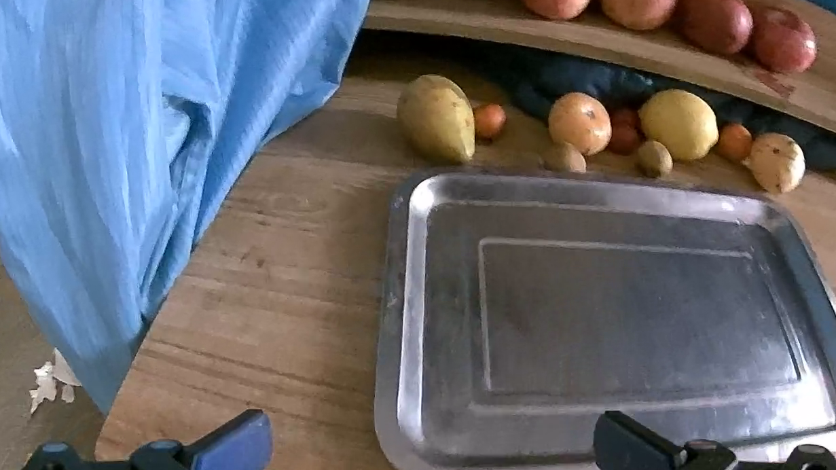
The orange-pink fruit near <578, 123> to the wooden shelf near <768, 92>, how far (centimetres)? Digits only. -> 18.2
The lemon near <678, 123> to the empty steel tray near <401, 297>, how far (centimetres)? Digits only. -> 24.9
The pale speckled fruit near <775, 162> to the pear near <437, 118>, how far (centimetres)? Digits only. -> 26.7
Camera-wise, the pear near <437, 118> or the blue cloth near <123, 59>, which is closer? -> blue cloth
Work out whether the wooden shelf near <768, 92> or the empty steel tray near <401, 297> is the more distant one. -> wooden shelf
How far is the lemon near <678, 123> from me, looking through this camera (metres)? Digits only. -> 0.329
